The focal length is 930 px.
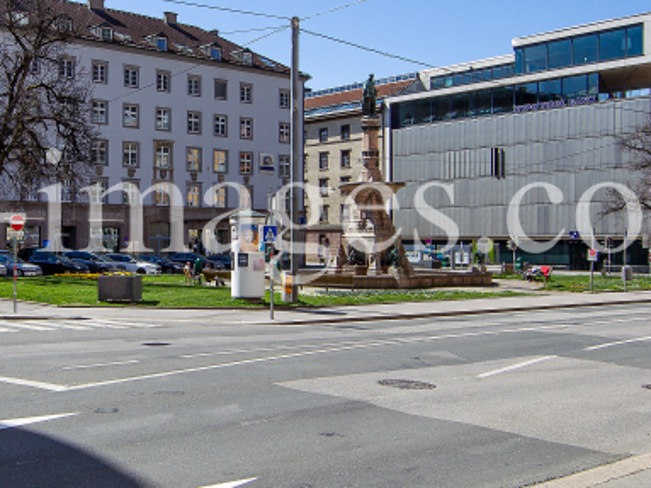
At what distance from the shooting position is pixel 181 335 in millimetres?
19767

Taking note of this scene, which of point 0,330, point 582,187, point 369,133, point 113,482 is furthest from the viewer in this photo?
point 582,187

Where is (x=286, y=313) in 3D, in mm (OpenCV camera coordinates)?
(-1200, 1980, 26903)

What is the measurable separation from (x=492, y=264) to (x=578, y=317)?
50446 millimetres

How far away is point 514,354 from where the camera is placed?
17.7 metres

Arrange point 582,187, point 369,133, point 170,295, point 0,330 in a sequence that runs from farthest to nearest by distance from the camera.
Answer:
1. point 582,187
2. point 369,133
3. point 170,295
4. point 0,330

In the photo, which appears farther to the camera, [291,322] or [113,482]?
[291,322]

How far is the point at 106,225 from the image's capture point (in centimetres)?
6879

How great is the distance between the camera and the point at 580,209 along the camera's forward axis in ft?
251

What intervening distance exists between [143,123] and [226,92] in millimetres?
9162

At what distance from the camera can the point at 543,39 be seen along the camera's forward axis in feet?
264

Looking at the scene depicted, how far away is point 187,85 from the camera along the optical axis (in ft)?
245

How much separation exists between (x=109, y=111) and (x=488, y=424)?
6224 cm

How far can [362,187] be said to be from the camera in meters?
39.2

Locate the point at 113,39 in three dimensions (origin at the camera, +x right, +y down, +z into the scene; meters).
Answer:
(-16.24, -15.62, 69.18)

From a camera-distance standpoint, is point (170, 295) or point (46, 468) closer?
point (46, 468)

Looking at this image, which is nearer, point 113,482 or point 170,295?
point 113,482

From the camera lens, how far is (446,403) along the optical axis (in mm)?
11775

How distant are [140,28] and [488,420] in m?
70.1

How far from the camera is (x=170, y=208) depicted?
7279cm

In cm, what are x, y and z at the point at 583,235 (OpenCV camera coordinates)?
(1894, -73, 7449)

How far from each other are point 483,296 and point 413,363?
20.4 meters

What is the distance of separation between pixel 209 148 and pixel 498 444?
67.9 metres
